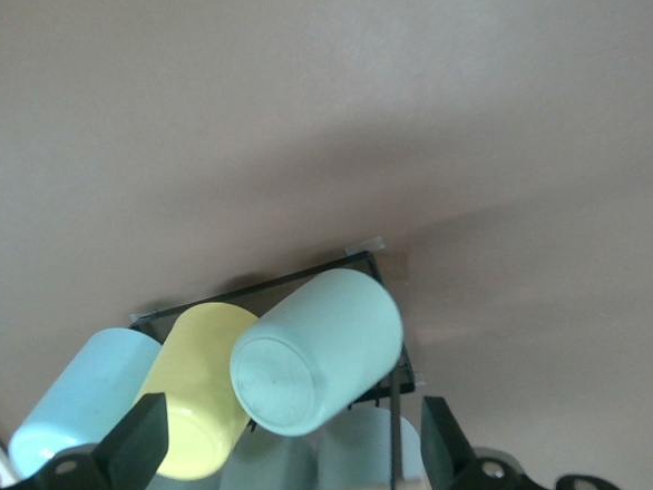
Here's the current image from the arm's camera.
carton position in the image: no carton visible
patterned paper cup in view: no
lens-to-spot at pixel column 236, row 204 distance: 0.348 meters
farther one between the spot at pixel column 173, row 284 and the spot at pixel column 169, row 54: the spot at pixel column 173, row 284
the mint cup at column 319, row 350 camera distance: 0.202 meters
